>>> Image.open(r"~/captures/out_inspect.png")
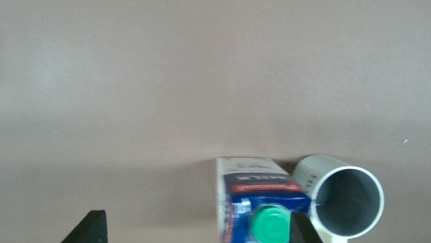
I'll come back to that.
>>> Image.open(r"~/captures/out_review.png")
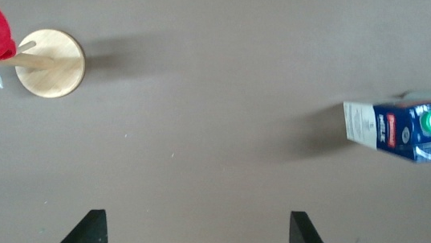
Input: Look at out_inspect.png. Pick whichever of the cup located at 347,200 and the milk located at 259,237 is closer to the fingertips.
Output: milk
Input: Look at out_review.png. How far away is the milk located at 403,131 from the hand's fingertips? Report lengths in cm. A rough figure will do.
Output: 37
